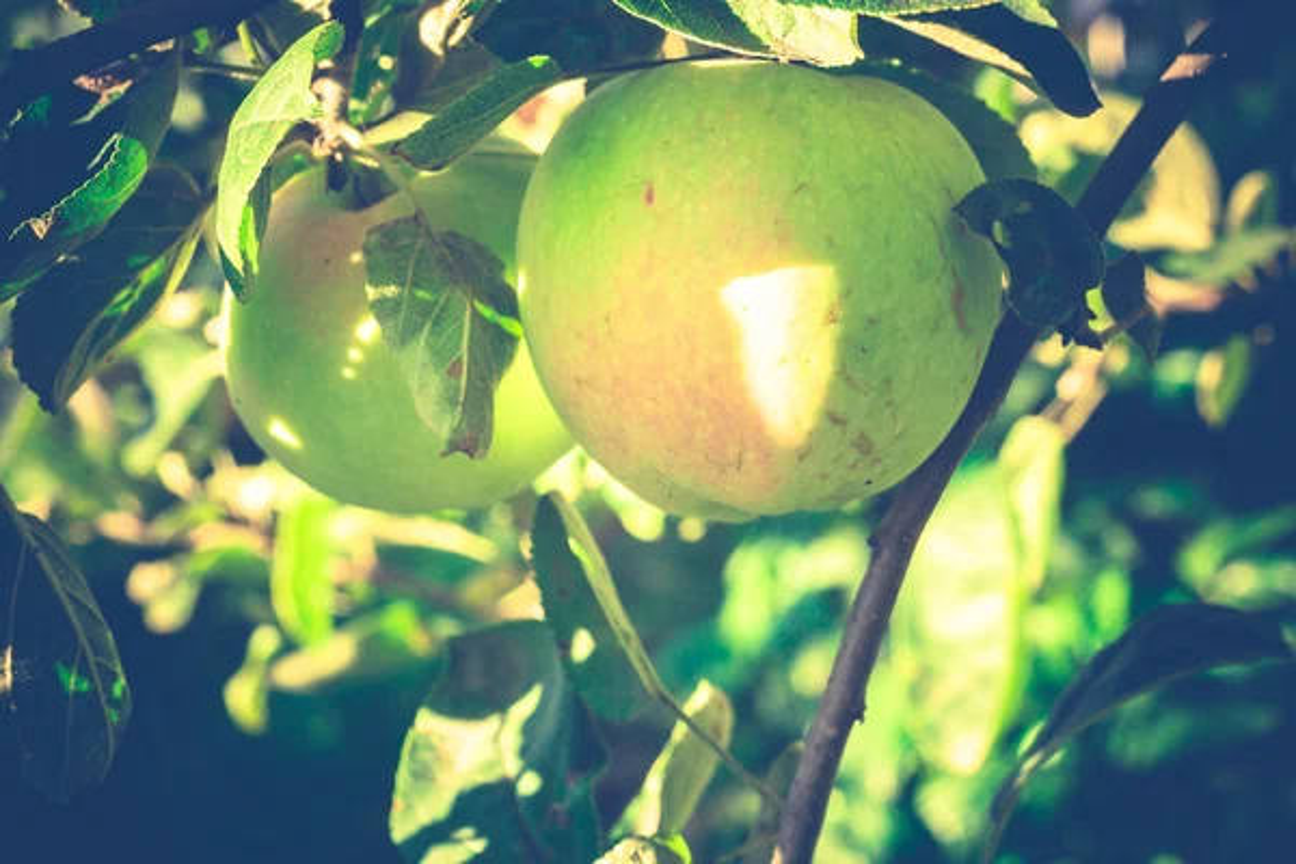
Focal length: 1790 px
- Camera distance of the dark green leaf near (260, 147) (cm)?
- 27.9 centimetres
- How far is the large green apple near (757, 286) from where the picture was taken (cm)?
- 29.1 centimetres
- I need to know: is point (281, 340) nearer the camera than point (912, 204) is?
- no
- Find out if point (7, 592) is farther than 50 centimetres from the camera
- no
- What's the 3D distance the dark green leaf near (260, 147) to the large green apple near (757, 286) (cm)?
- 8.2 centimetres
